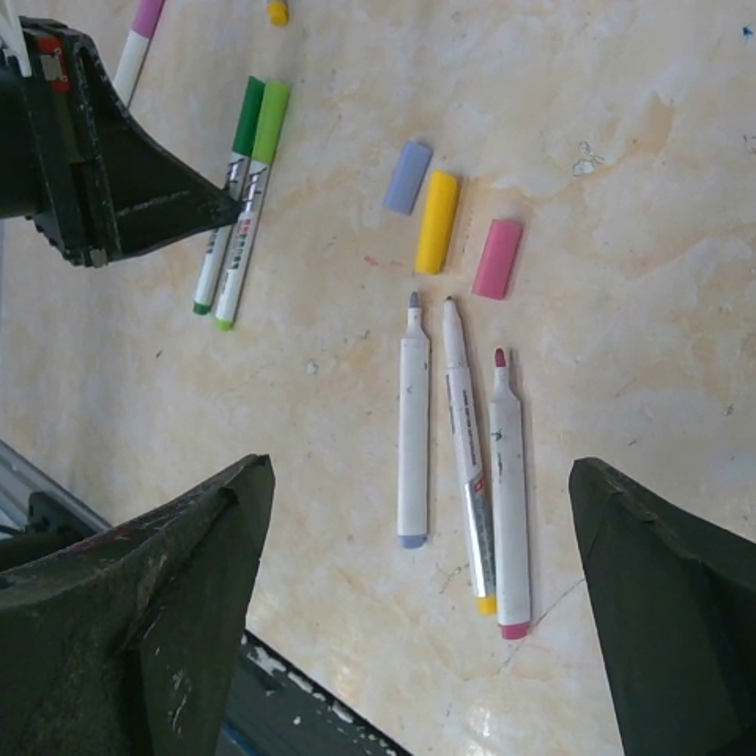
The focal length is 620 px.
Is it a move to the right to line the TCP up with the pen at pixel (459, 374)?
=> yep
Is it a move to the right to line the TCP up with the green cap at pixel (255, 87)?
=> nope
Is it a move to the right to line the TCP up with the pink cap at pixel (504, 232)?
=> yep
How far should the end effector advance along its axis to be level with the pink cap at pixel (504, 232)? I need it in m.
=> Looking down the gripper's axis, the fingertips are behind the pink cap at pixel (504, 232) by 0.120m.
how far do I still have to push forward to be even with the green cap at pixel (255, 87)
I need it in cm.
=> The approach-axis offset between the TCP and the green cap at pixel (255, 87) is 25.9cm.
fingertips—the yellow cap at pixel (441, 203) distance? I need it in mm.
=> The Euclidean distance from the gripper fingertips to the yellow cap at pixel (441, 203) is 141mm.
